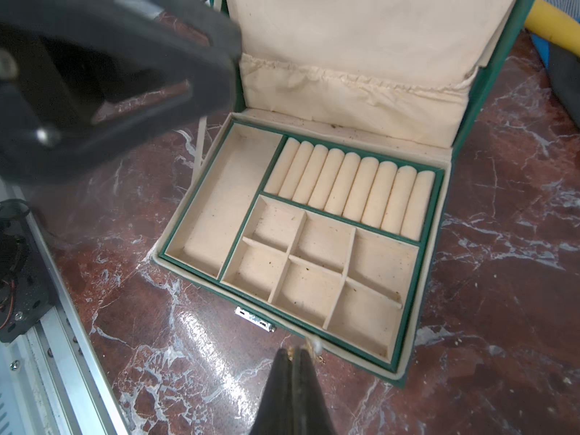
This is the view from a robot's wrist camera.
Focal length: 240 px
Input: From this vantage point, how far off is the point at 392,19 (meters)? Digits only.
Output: 0.185
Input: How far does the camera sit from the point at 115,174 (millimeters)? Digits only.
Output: 360
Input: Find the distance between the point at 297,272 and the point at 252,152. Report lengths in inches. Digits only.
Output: 5.1
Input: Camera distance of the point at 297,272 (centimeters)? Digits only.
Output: 21.8
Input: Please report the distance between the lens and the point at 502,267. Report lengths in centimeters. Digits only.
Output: 22.6
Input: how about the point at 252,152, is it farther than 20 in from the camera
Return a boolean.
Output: false
